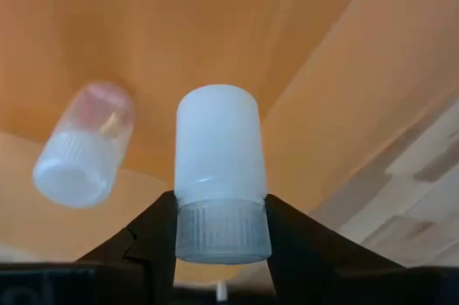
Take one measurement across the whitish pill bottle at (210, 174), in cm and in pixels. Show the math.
Physical size ≈ 3.2 cm
Opposite edges: (175, 176), (265, 173)
Apparent size = √((265 − 175)² + (176 − 173)²) = 90 px
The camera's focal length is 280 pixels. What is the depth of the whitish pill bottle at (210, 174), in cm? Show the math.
Distance from the camera = focal length × physical size ÷ apparent size = 280 × 3.2 ÷ 90 = 10.0 cm
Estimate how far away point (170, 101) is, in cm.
17.4
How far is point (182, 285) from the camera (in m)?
0.335
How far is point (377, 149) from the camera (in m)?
0.198
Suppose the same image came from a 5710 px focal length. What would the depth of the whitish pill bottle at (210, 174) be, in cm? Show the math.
Distance from the camera = focal length × physical size ÷ apparent size = 5710 × 3.2 ÷ 90 = 203.0 cm
